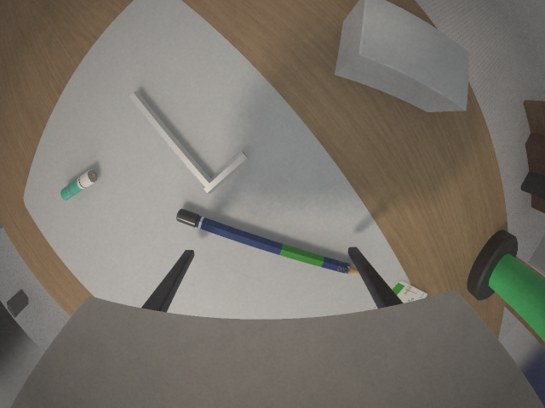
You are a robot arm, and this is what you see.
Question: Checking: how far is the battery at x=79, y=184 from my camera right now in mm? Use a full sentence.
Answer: Measured from the camera, the battery at x=79, y=184 is 117 mm away.

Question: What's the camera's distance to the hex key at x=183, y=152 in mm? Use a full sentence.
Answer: The depth of the hex key at x=183, y=152 is 119 mm.

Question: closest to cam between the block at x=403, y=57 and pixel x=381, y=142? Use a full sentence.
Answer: Comparing the block at x=403, y=57 with pixel x=381, y=142, the nearer to the camera is the block at x=403, y=57.

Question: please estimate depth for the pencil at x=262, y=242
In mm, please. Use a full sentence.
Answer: From the lens, the pencil at x=262, y=242 is about 136 mm away.

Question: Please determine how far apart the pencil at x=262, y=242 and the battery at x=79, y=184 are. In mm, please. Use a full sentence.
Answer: The distance of the pencil at x=262, y=242 from the battery at x=79, y=184 is about 144 mm.

